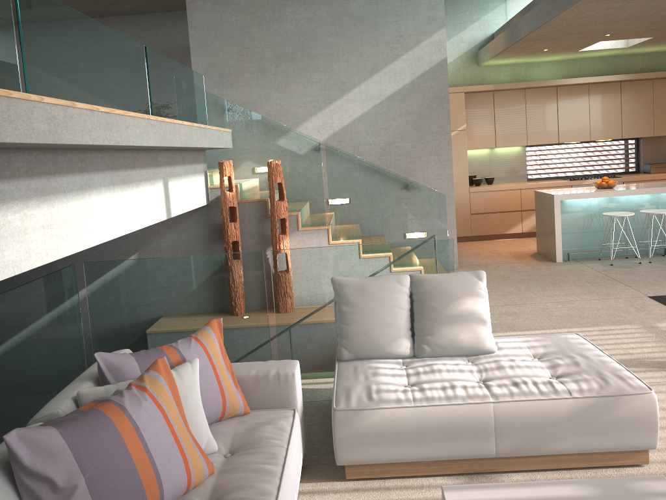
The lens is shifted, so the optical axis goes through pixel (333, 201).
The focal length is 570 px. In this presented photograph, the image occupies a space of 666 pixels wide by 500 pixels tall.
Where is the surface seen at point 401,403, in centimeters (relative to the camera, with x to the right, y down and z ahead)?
(34, 100, 283)

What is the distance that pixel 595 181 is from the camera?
31.0 feet

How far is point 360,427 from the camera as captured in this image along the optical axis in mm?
2821

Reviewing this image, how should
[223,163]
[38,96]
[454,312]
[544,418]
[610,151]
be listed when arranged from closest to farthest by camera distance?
[38,96], [544,418], [454,312], [223,163], [610,151]

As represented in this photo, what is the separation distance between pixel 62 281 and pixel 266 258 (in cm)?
253

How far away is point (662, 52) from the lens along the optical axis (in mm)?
9846

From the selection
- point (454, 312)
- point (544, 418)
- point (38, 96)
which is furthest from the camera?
point (454, 312)

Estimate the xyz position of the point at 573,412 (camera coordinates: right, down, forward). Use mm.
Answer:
(1162, 1018, 2779)

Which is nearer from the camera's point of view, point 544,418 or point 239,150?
point 544,418

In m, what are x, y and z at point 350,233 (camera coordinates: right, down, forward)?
(0.19, 0.35, 6.28)

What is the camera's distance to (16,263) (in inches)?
103

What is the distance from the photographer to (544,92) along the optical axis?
9.60 m

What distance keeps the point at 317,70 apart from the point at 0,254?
5.45m

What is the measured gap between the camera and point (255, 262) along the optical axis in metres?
4.18

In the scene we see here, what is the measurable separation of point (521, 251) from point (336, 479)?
6.24 metres

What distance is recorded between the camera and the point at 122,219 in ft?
12.6

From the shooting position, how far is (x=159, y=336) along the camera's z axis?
4254 mm

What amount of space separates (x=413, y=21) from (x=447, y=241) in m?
4.14

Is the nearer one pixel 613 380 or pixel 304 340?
pixel 613 380

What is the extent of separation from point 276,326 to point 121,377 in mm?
1847

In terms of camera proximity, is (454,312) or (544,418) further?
(454,312)

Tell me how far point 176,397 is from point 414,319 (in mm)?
1643

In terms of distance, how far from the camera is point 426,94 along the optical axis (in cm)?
743
